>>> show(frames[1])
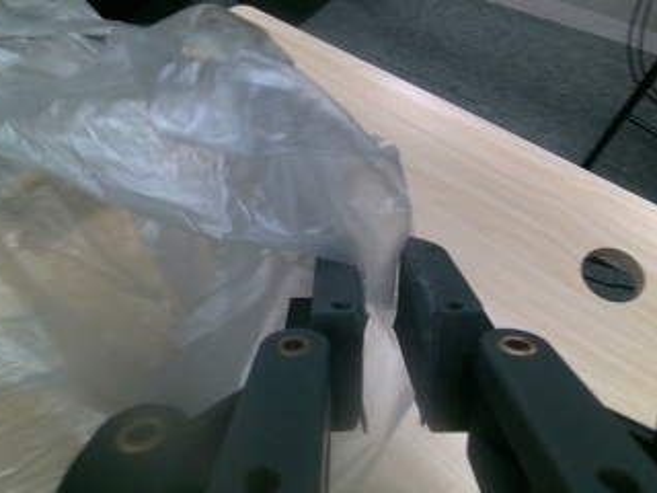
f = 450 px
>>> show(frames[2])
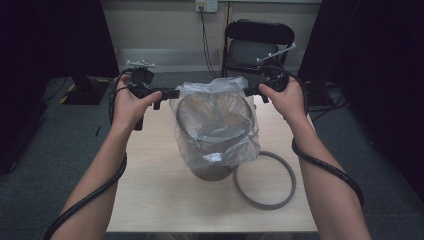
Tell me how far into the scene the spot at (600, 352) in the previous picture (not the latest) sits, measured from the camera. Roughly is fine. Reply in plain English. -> About 34 cm.
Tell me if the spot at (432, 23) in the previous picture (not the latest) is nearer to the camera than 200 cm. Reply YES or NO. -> YES.
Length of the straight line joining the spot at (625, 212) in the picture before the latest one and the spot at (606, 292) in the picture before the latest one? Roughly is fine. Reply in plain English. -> Close to 8 cm.
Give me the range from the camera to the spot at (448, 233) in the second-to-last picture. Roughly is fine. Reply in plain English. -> Maybe 41 cm.
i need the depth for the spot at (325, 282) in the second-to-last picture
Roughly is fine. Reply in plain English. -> Estimated at 9 cm.
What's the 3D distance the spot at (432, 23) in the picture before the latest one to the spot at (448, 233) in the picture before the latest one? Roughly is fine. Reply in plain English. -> 136 cm or so.
